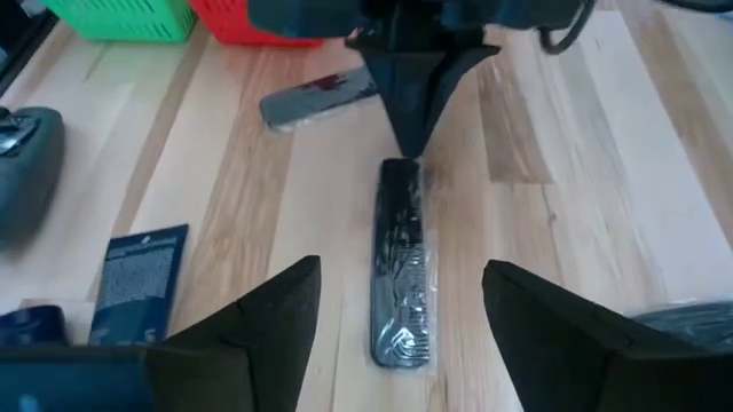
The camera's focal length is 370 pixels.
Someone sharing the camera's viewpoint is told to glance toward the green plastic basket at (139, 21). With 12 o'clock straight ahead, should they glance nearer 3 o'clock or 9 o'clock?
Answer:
9 o'clock
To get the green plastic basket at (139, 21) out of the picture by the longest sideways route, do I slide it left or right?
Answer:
right
